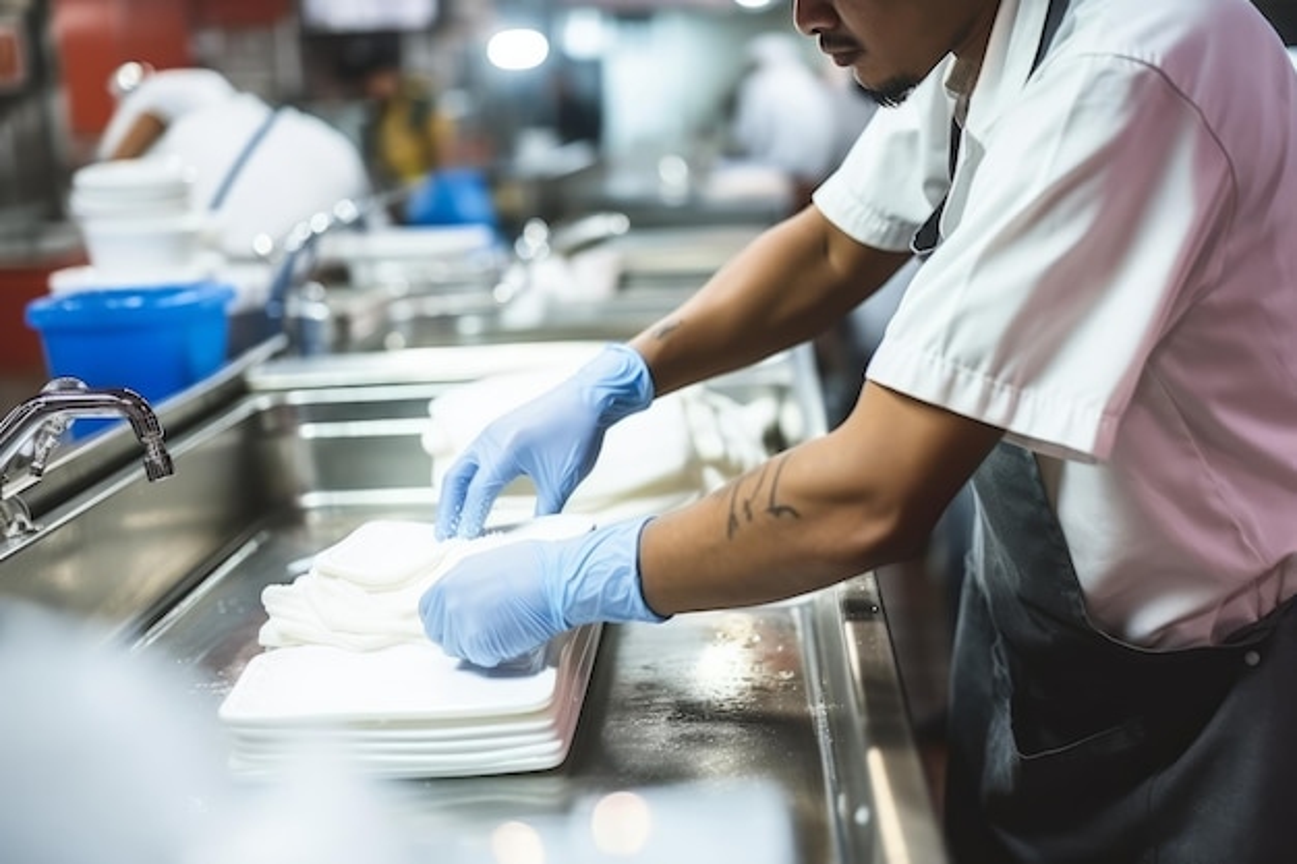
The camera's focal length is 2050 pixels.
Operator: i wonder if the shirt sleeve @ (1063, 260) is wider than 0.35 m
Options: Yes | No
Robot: No
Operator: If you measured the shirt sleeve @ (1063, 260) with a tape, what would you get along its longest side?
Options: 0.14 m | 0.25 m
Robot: 0.25 m
